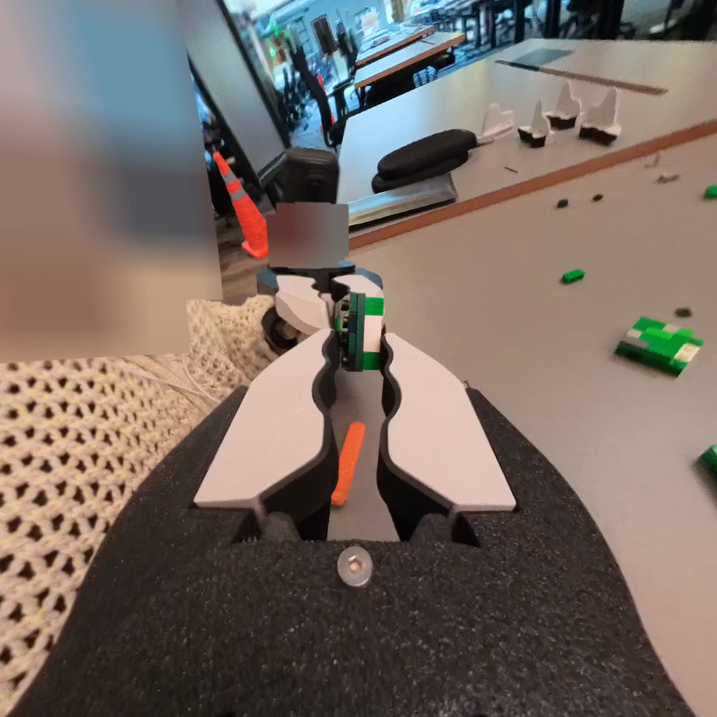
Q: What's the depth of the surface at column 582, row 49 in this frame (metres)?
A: 0.821 metres
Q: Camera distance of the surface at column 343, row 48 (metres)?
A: 3.215 metres
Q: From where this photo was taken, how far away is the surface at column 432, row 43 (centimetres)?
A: 213.4 centimetres
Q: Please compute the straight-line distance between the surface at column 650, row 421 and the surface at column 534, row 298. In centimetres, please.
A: 15.3 centimetres
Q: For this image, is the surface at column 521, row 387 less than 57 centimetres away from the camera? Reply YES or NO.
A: YES
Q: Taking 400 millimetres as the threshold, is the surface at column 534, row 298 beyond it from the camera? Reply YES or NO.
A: NO
